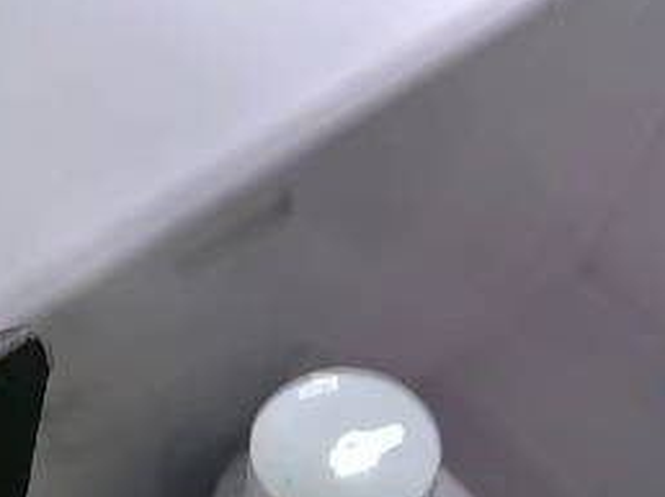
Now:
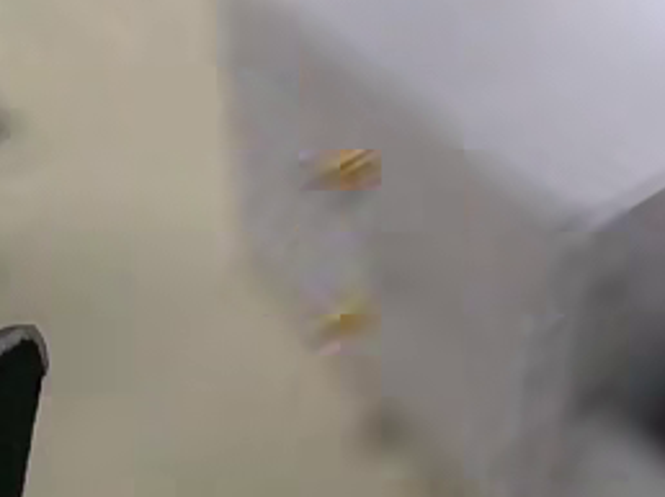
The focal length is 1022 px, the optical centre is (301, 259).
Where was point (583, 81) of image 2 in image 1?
[43, 14]
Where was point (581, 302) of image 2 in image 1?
out of view
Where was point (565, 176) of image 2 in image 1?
out of view
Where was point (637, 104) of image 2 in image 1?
[117, 64]
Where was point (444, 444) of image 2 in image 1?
out of view
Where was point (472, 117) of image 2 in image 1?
out of view
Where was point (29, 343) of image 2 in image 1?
on the gripper
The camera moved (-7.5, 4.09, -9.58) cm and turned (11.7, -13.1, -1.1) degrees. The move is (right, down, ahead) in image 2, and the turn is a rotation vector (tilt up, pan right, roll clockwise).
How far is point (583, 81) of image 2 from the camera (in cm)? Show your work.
Same point in image 1: (43, 14)
Lens distortion: small
Without the rotation = (43, 14) rotated by (-11.7, 13.1, 1.1) degrees = (289, 230)
Parallax in x = 289 - 583 = -294 px
Pixels from centre = 289 - 301 = -12 px
Depth = (focal length × move right - pixels from centre × move ahead) / parallax = (1022 × (-7.5) - (-12) × (-9.58)) / (-294) = (-7665 - 114.96) / (-294) = -7779.96 / (-294) = 26.5 cm
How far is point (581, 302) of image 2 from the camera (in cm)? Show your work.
Same point in image 1: out of view, so can't triangulate
Depth ≈ 22.5 cm
